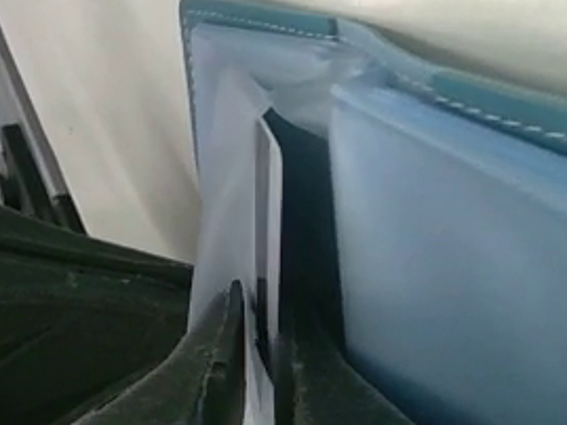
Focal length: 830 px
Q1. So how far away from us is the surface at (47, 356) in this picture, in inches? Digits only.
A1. 7.2

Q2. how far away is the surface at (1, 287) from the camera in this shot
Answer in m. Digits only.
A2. 0.171

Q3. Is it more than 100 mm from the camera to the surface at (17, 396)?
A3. yes

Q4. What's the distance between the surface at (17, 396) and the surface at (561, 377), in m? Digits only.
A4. 0.133

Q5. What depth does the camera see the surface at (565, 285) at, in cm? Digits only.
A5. 8.5

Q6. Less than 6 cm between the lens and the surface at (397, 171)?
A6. no

